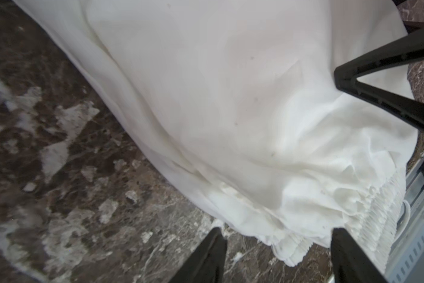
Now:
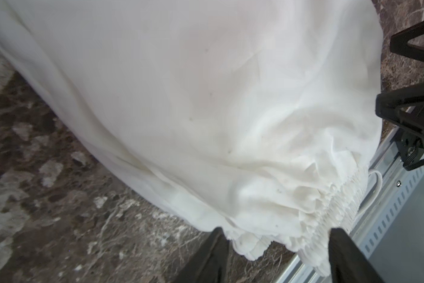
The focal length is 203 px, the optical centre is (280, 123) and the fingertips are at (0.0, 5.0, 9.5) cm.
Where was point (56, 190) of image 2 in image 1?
[111, 226]
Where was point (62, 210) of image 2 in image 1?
[114, 245]
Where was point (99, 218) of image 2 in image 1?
[144, 252]
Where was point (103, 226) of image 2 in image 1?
[147, 260]
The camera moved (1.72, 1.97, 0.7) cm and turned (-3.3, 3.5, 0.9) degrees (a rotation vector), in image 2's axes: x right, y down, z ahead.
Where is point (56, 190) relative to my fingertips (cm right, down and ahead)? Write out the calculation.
Same point in image 1: (111, 226)
Lens distortion: small
Corrected for the turn = (111, 226) rotated by (3.3, -3.5, -0.9) degrees = (96, 220)
Parallax in x = 96 - 56 = 40 px
Pixels from centre = 96 - 280 = -184 px
Depth = (focal length * move right - pixels from centre * move ahead) / parallax = (203 * 1.72 - (-184) * 0.7) / 40 = (349.16 - (-128.8)) / 40 = 477.96 / 40 = 11.9 cm
Right of the camera ~ -13.2 cm
Down from the camera ~ 3.7 cm
Offset = (right, down, depth) - fingertips = (-13.2, 3.7, 11.9) - (0.0, 5.0, 9.5) = (-13.2, -1.3, 2.4) cm
Is that point where the fingertips would close? no
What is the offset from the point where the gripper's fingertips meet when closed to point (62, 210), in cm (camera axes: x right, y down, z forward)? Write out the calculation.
Same point in image 1: (114, 245)
Lens distortion: small
Corrected for the turn = (114, 245) rotated by (3.3, -3.5, -0.9) degrees = (100, 238)
Parallax in x = 100 - 62 = 38 px
Pixels from centre = 100 - 280 = -180 px
Depth = (focal length * move right - pixels from centre * move ahead) / parallax = (203 * 1.72 - (-180) * 0.7) / 38 = (349.16 - (-126)) / 38 = 475.16 / 38 = 12.5 cm
Right of the camera ~ -13.4 cm
Down from the camera ~ 5.1 cm
Offset = (right, down, depth) - fingertips = (-13.4, 5.1, 12.5) - (0.0, 5.0, 9.5) = (-13.4, 0.1, 3.0) cm
Is that point where the fingertips would close? no
